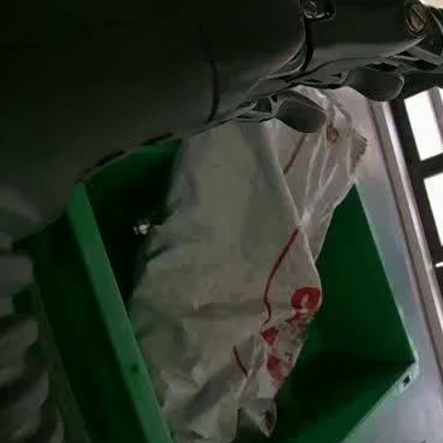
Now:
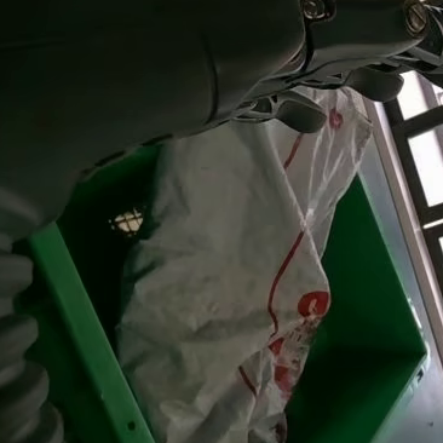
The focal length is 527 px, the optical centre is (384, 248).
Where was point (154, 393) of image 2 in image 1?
[157, 361]
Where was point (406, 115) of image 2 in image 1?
[423, 155]
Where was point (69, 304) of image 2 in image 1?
[90, 260]
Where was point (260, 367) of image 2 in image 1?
[254, 352]
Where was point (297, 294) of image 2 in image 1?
[291, 288]
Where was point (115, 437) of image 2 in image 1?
[117, 376]
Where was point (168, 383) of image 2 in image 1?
[170, 353]
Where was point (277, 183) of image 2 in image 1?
[276, 182]
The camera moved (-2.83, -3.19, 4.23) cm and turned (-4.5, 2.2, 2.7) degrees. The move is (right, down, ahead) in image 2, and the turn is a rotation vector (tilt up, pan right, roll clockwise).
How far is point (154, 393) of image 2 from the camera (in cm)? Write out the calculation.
In image 1: (157, 361)
Lens distortion: small
Corrected for the turn = (157, 361) rotated by (4.5, -2.2, -2.7) degrees = (141, 331)
Shift in y = 331 - 393 = -62 px
Pixels from centre = 331 - 248 = 83 px
Depth = (focal length × move down - pixels from centre × move ahead) / shift = (527 × (-3.19) - 83 × 4.23) / (-62) = (-1681.13 - 351.09) / (-62) = -2032.22 / (-62) = 32.8 cm
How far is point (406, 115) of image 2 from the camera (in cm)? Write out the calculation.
In image 1: (423, 155)
Lens distortion: small
Corrected for the turn = (423, 155) rotated by (4.5, -2.2, -2.7) degrees = (398, 111)
Shift in x = 398 - 406 = -8 px, too small to triangulate
Estimated depth ≈ 304.0 cm
